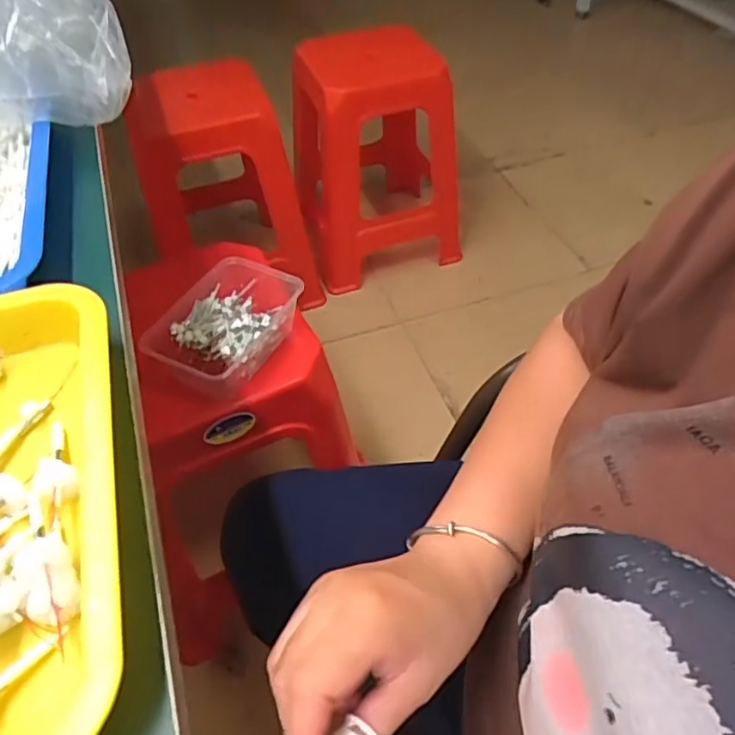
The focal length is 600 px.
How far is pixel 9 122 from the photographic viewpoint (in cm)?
49.3

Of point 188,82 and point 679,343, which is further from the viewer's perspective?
point 188,82

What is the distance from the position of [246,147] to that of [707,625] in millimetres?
1130

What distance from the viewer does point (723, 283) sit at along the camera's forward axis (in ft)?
0.809

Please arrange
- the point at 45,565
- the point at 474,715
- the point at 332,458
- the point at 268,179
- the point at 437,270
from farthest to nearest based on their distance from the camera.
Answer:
1. the point at 437,270
2. the point at 268,179
3. the point at 332,458
4. the point at 474,715
5. the point at 45,565

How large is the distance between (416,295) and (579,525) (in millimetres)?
1141

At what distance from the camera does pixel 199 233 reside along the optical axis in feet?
5.076

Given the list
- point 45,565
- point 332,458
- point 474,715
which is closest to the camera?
point 45,565

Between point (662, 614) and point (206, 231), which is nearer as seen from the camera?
point (662, 614)

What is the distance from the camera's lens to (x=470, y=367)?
1.294m

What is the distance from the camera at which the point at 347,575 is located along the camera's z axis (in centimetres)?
30.0

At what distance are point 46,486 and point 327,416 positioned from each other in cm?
44.9

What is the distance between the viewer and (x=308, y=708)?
0.253m

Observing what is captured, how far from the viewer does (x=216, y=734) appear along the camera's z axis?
858 millimetres

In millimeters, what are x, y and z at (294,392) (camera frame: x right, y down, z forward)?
(-82, 28, 678)

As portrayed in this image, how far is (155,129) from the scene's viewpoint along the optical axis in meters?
1.241

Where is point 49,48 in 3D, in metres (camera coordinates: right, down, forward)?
(-0.252, -0.253, 0.479)

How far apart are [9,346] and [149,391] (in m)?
0.286

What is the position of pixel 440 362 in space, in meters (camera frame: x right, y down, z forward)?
(0.156, -0.010, 1.301)

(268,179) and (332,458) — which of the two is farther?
(268,179)

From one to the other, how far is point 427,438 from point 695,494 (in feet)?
3.318

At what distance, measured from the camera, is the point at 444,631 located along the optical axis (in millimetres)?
288

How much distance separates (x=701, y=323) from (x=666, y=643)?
12.6 cm
